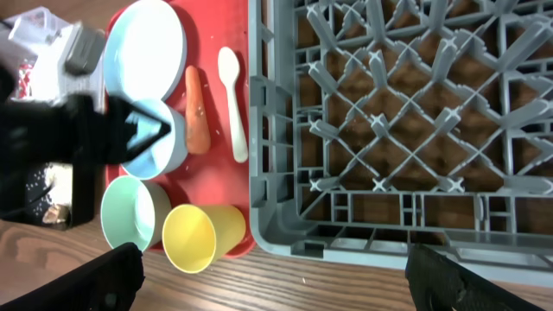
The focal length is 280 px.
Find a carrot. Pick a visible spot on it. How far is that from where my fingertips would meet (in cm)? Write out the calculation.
Where the fingertips would meet: pixel (273, 258), depth ~ 9.5 cm
Carrot: pixel (199, 139), depth ~ 38.0 cm
Ahead = object depth - fingertip depth = 38.0 - 9.5 = 28.5 cm
Right of the fingertips ~ -10.1 cm
Down from the fingertips ~ -5.6 cm
Straight-line distance = sqrt(ahead**2 + right**2 + down**2) = sqrt(28.5**2 + (-10.1)**2 + (-5.6)**2) = 30.8 cm
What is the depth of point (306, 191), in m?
0.34
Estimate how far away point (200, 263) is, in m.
0.32
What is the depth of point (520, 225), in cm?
24.9
